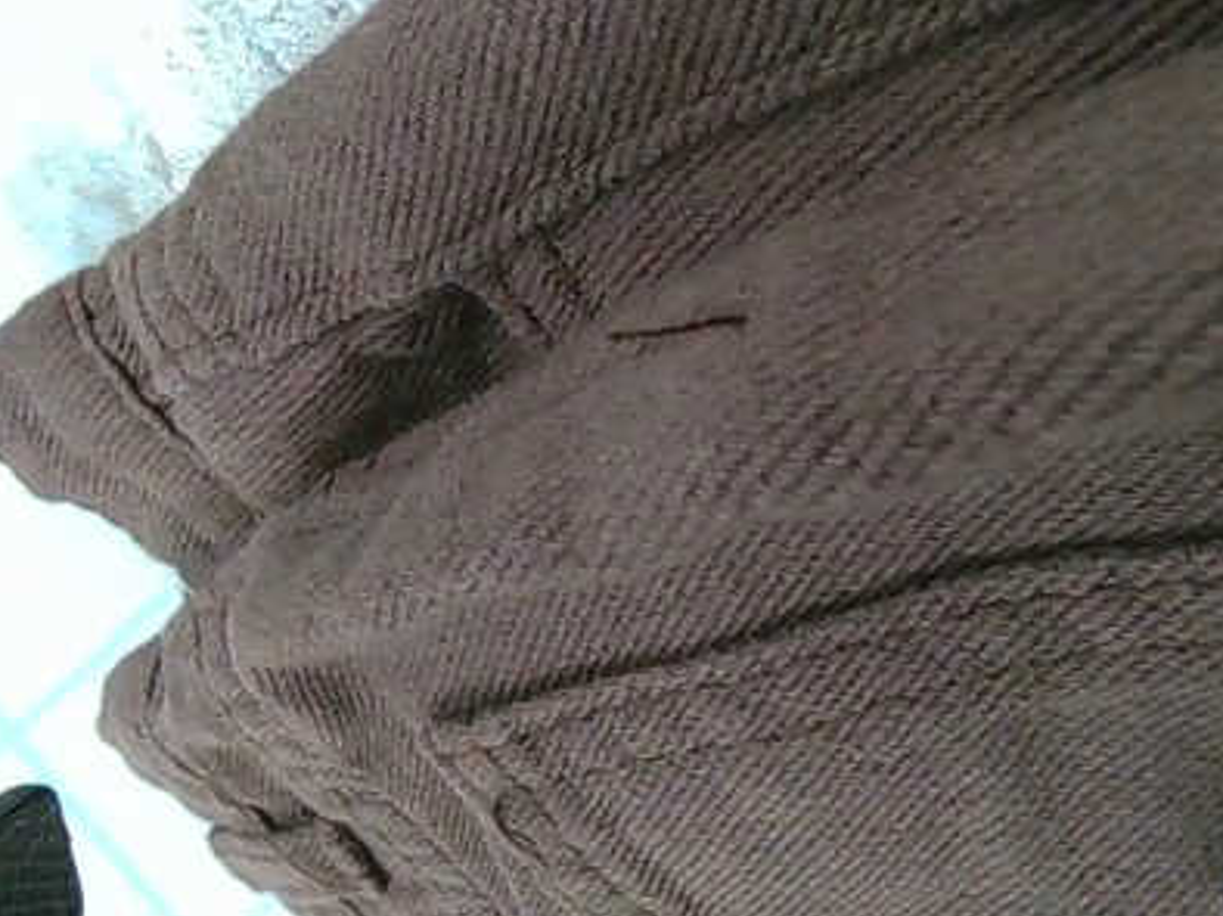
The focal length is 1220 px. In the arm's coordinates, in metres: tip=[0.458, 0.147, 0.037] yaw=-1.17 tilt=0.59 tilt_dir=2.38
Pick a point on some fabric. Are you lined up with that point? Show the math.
Fabric: at (737, 628)
Spot straight below the gripper: (728, 738)
Error right in the image ≈ -0.001 m
Error up in the image ≈ 0.010 m
Image right, in the arm's axes = (cos(yaw), sin(yaw)) = (cos(-1.17), sin(-1.17)) = (0.390, -0.921)
Image up, in the arm's axes = (-sin(yaw), cos(yaw)) = (0.921, 0.390)
Move = error right × image right + error up × image up = -0.001 × (0.390, -0.921) + 0.010 × (0.921, 0.390) = (0.009, 0.005) m
New position = tip + move = (0.458, 0.147) + (0.009, 0.005) = (0.467, 0.152) m
Distance to move = √(0.009² + 0.005²) = 0.010 m
Lined up (within 0.02 m)? 0.010 < 0.02, so yes
